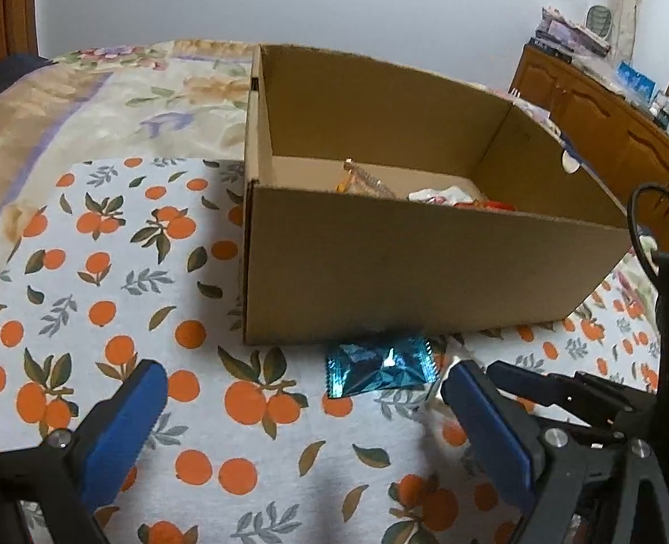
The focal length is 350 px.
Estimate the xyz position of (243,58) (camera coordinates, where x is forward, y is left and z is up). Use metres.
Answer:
(0.683, 0.205, 0.498)

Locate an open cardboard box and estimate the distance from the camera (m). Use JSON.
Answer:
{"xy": [427, 274], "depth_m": 0.182}

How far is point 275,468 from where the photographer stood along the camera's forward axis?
0.167 metres

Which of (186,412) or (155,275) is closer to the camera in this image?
(186,412)

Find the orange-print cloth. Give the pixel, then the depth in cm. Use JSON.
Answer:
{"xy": [114, 257], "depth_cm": 23.1}

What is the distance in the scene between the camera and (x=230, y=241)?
0.270m

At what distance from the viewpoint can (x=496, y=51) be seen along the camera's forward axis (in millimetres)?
1511

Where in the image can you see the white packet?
(452, 358)

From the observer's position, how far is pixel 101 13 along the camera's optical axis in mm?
988

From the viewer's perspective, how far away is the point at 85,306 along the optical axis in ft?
0.648

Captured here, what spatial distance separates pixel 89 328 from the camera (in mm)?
188

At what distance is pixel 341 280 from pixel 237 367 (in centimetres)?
8.8

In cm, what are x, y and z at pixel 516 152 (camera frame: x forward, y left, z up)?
(35.4, -21.8, 13.9)

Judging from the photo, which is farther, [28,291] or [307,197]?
[28,291]

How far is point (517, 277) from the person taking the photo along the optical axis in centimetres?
20.5

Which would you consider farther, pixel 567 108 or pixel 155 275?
pixel 567 108

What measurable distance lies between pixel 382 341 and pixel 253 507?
13.1 cm

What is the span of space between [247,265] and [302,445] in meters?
0.106

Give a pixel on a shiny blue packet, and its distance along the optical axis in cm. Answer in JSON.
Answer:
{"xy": [378, 370], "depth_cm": 21.0}

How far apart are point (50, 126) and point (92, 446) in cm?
48.7

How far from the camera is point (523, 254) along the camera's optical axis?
0.184 meters
